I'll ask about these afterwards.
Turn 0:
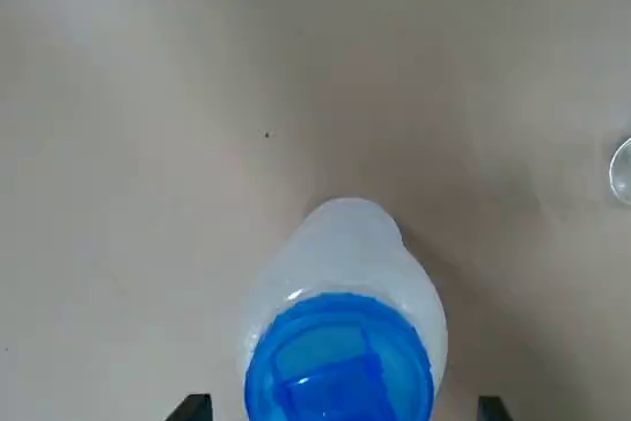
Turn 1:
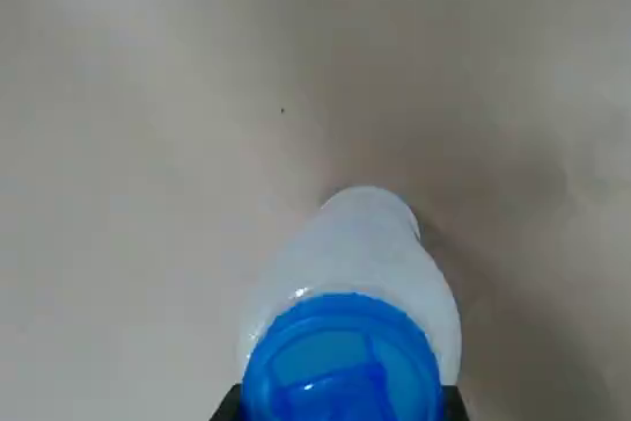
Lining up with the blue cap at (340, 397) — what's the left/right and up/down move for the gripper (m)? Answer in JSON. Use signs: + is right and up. {"right_m": 0.000, "up_m": 0.015}
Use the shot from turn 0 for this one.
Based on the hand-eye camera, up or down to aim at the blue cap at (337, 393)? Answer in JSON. {"result": "up"}
